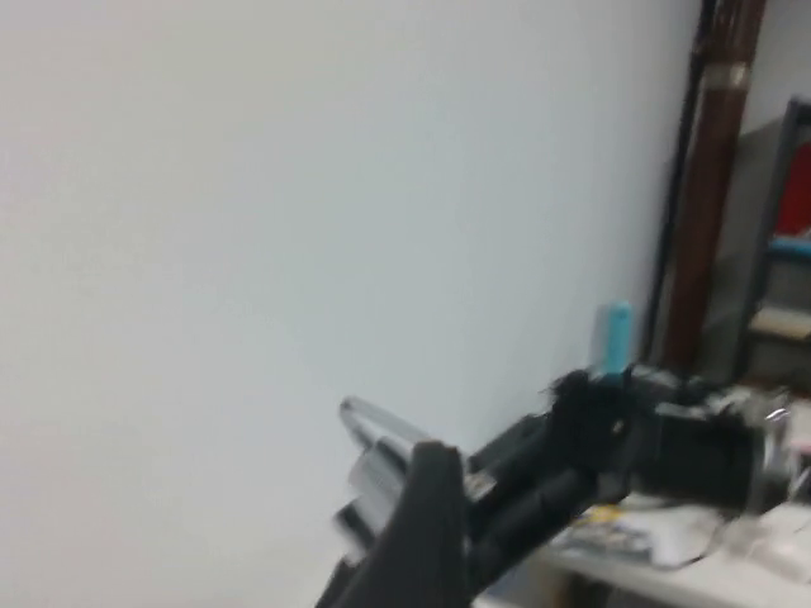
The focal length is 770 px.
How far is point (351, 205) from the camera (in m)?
0.903
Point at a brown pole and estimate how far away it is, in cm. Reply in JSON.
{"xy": [736, 28], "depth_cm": 251.6}
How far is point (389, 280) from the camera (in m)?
1.024
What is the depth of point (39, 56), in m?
0.521
